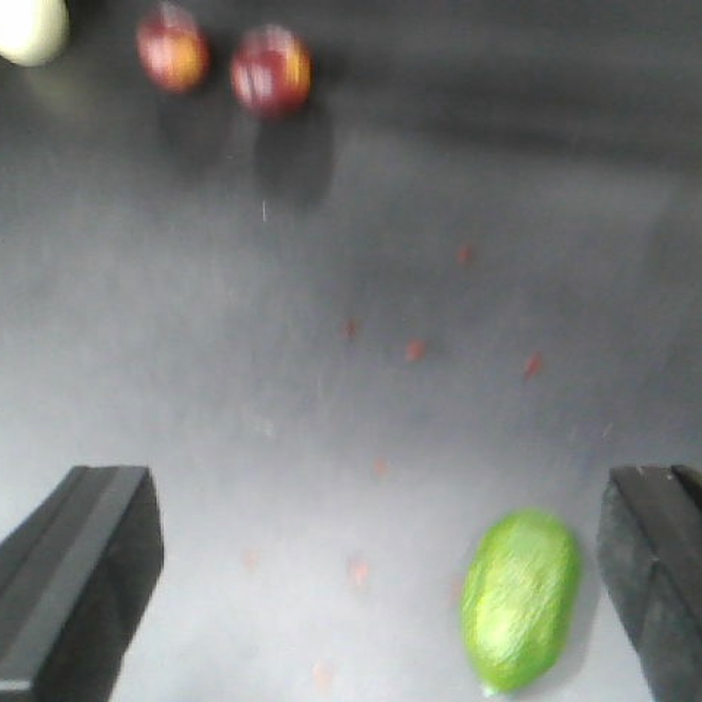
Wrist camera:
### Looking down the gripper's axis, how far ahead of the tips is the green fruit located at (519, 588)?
16.4 cm

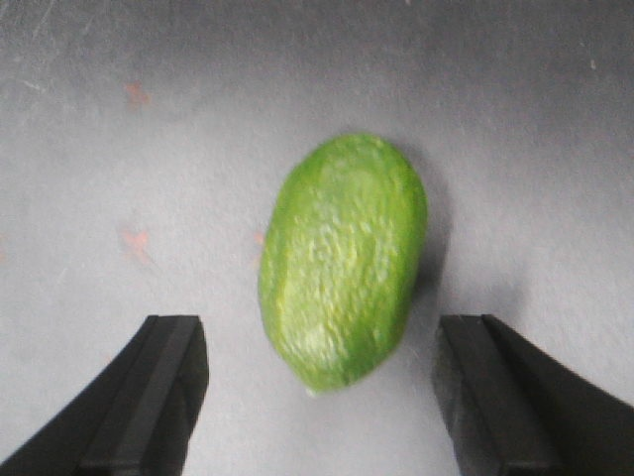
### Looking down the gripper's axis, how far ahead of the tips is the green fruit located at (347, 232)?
2.5 cm

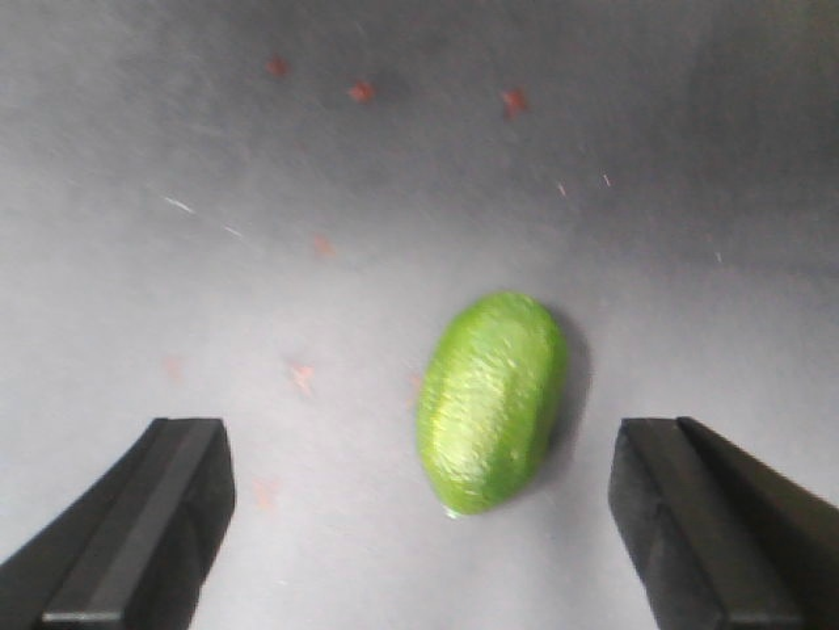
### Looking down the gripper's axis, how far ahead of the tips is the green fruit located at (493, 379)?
9.5 cm

